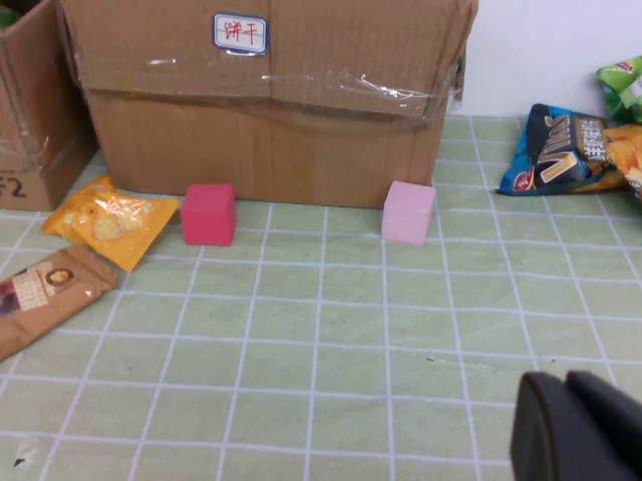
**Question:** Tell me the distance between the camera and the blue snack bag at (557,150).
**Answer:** 57.7 cm.

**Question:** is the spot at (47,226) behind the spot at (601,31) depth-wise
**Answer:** No.

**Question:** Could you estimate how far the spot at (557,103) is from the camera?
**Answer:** 69.7 cm.

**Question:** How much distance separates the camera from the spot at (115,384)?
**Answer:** 40.1 cm.

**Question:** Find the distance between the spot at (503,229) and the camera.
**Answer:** 54.2 cm.

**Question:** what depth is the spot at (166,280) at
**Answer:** 47.5 cm.

